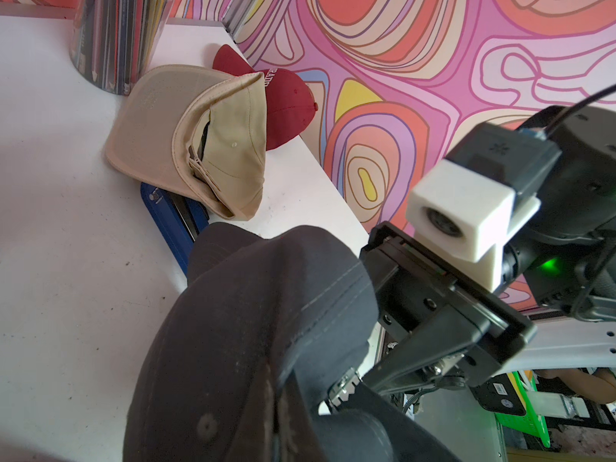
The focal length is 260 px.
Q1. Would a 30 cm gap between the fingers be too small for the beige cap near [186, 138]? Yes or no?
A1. no

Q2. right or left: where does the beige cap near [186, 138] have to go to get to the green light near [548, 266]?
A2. right

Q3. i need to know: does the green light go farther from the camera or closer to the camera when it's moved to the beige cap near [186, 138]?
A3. farther

